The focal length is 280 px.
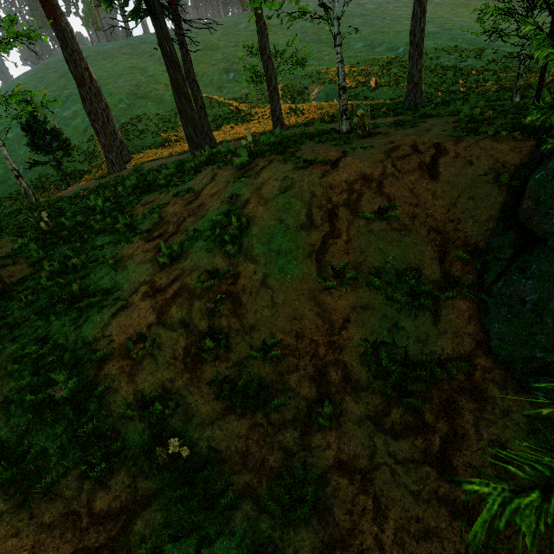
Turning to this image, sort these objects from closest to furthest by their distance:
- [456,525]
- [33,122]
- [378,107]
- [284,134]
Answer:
[456,525] < [284,134] < [378,107] < [33,122]

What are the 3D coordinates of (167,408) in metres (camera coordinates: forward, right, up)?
(5.15, -2.04, -2.44)

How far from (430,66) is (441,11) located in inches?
2054

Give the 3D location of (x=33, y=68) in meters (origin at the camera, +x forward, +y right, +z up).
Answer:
(66.38, -58.39, 49.88)

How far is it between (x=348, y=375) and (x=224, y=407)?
95.8 inches

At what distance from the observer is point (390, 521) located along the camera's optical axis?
3629 millimetres

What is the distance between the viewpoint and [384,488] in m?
3.98

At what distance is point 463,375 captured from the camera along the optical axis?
474 cm

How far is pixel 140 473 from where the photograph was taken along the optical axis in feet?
15.2

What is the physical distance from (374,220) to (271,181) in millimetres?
2761

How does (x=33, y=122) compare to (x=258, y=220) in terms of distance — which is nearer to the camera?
(x=258, y=220)

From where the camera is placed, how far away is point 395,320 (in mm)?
5434

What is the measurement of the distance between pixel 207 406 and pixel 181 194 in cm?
665

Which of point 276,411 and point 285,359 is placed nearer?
point 276,411

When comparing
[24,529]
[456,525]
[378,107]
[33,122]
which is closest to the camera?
[456,525]

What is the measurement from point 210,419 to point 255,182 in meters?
5.64

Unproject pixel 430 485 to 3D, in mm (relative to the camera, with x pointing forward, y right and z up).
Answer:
(3902, 2165, -2933)

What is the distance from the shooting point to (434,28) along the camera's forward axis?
34.7 metres

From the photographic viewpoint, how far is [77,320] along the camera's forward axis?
6.28 meters

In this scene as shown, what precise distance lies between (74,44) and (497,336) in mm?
27610

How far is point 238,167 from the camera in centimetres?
851

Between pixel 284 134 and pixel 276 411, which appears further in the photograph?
pixel 284 134

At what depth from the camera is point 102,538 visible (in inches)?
157
